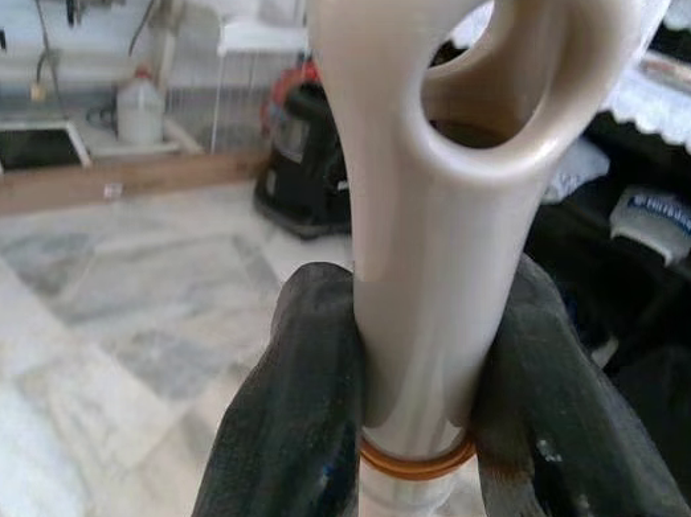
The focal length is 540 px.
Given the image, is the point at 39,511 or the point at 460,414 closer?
the point at 460,414

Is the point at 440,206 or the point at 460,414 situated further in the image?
the point at 460,414

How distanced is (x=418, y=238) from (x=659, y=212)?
133.2 cm

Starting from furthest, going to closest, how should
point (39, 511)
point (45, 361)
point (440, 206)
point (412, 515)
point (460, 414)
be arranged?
point (45, 361), point (39, 511), point (412, 515), point (460, 414), point (440, 206)

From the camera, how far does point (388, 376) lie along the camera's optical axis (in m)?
0.077

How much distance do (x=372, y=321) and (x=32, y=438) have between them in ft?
3.533

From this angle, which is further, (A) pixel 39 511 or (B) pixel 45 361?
(B) pixel 45 361

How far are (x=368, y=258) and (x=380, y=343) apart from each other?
0.043 ft

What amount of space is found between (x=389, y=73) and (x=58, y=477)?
1047 millimetres

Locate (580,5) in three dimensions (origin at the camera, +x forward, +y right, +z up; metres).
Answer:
(0.063, 0.028, 0.030)

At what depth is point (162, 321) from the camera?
1222 mm

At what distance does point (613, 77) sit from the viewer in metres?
0.064

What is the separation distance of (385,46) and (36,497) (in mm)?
1042

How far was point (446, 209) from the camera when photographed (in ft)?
0.196

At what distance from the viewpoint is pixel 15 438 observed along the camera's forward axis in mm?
948

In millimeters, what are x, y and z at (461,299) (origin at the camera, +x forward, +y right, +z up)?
(66, 14, -5)

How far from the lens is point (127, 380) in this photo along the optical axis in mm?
1083

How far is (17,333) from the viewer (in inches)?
43.94

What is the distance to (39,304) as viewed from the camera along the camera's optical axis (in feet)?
3.896

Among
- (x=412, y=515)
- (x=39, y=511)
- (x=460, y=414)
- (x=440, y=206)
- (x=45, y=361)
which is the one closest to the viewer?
(x=440, y=206)

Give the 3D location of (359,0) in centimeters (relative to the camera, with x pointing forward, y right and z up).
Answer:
(6.4, 0.2, 3.0)

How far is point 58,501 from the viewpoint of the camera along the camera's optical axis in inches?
34.83
